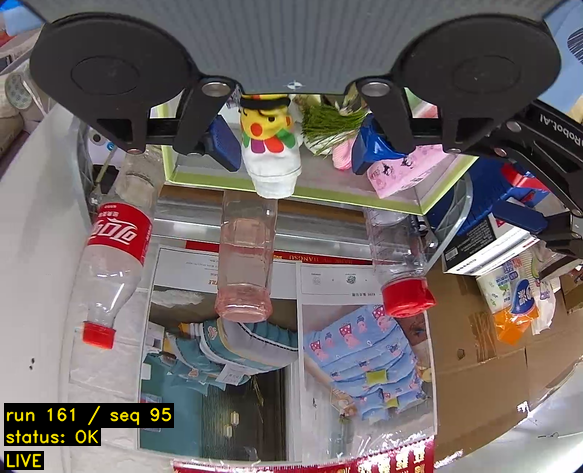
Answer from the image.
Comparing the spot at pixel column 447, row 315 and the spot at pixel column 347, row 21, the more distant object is the spot at pixel column 447, row 315.
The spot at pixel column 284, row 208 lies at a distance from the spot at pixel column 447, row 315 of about 33.6 centimeters.
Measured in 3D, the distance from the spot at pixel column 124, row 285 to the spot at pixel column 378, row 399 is 32.9 centimeters.
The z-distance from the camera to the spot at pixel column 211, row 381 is 27.8 centimeters.
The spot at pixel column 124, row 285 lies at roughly 20.0 centimeters from the camera.
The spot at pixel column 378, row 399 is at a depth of 30.1 centimeters.
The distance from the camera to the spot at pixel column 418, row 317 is 37.1 centimeters.
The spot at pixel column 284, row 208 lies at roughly 34.2 centimeters from the camera.
